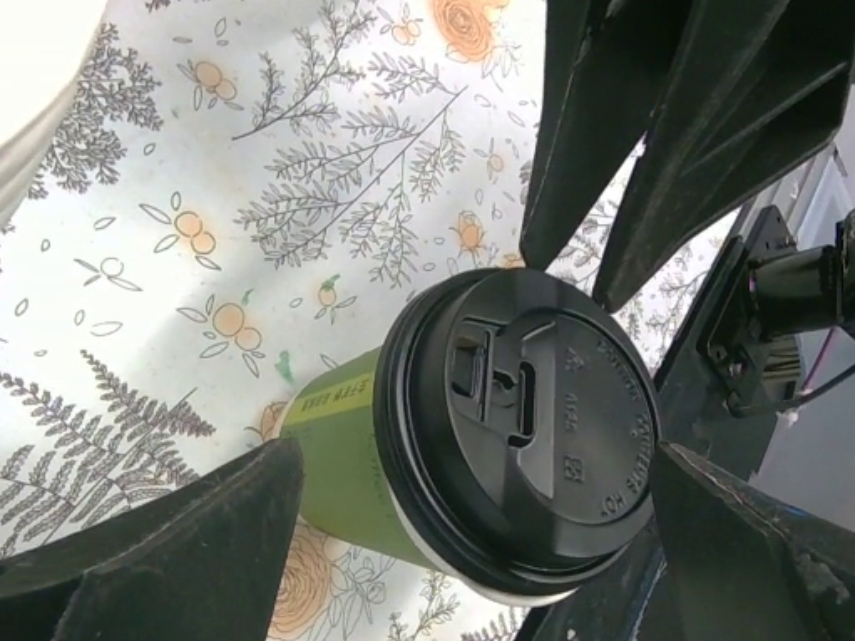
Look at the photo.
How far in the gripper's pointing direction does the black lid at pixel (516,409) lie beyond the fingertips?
0.015m
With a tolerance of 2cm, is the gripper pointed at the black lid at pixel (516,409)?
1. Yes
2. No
1
